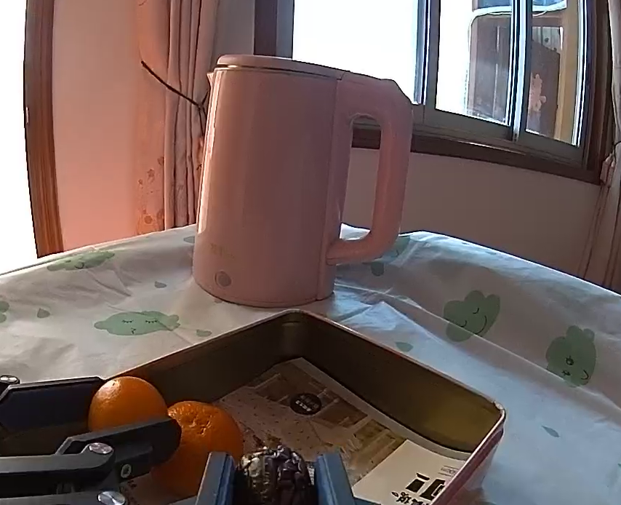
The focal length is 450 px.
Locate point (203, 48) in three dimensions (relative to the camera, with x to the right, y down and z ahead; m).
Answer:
(-0.214, -0.453, 0.881)

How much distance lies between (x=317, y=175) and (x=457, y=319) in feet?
0.55

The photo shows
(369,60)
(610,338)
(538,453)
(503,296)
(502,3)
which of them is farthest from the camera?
(502,3)

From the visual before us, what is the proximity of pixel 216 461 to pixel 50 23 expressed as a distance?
1077 mm

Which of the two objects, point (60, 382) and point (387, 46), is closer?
point (60, 382)

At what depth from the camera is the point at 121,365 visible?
27.6 centimetres

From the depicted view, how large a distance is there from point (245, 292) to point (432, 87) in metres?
1.27

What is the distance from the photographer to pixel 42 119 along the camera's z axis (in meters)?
0.87

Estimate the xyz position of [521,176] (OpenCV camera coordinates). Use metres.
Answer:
(0.842, -0.339, 1.642)

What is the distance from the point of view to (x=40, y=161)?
0.89 metres

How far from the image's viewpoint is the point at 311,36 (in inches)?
47.20

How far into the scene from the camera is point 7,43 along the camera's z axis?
0.79 meters

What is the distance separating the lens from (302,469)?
109mm

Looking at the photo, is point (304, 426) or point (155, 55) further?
point (155, 55)

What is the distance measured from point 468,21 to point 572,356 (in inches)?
61.52

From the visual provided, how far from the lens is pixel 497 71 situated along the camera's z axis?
160.6 cm

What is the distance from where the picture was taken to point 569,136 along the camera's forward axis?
1938 mm
